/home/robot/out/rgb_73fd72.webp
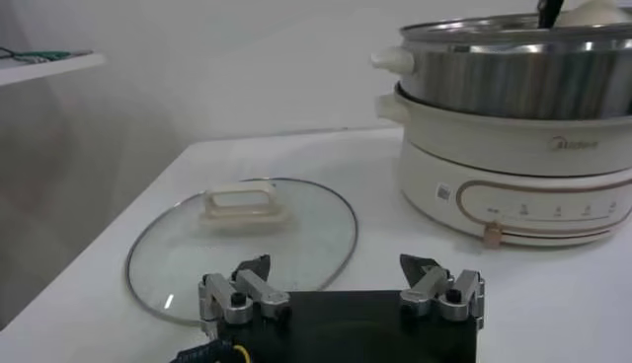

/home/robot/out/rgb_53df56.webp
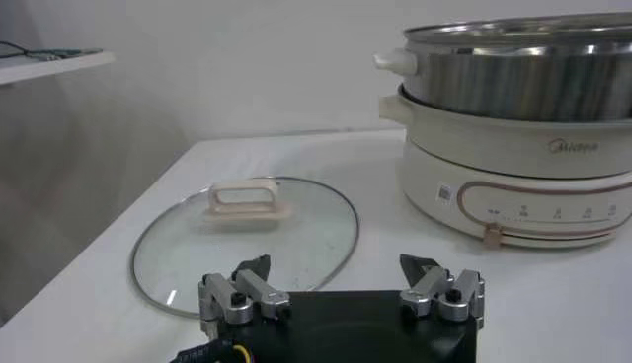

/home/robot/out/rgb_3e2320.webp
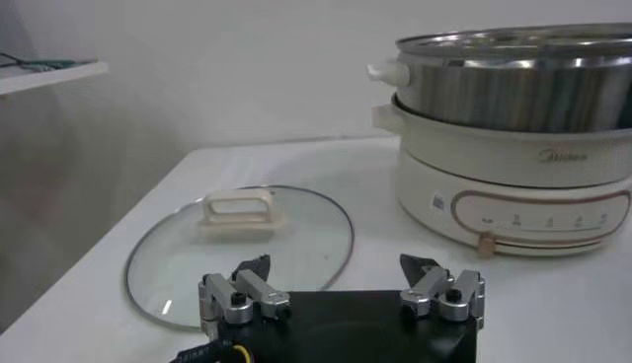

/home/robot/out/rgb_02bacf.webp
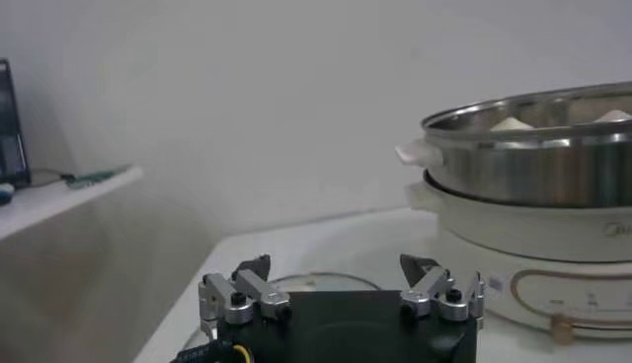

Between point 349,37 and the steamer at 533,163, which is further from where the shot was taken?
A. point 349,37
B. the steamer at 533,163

A

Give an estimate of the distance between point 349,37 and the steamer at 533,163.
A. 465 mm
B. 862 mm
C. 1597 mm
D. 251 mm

A

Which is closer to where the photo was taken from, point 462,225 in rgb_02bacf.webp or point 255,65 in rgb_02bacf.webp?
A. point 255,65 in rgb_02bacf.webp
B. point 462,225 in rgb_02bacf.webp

B

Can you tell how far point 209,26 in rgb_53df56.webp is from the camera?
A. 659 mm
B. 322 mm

A

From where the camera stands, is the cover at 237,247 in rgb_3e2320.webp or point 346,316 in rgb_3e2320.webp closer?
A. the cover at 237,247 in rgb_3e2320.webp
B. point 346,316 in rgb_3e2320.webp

B

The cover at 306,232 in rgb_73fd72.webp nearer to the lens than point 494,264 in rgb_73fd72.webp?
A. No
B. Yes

A

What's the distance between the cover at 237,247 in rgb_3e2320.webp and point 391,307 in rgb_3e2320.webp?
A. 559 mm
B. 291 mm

B

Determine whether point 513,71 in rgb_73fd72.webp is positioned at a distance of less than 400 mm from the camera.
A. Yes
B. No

A

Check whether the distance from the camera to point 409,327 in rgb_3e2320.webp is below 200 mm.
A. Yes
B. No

A

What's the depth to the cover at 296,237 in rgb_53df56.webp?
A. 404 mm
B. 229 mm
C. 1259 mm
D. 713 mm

A

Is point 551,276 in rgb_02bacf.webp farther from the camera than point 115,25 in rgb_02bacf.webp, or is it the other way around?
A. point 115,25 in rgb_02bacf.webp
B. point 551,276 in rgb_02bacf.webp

A

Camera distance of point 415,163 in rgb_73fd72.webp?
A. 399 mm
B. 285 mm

A

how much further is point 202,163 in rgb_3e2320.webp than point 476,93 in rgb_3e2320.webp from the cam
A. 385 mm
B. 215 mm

A

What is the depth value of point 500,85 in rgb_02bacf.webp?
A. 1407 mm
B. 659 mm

B

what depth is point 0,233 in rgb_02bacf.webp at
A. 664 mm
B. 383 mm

B

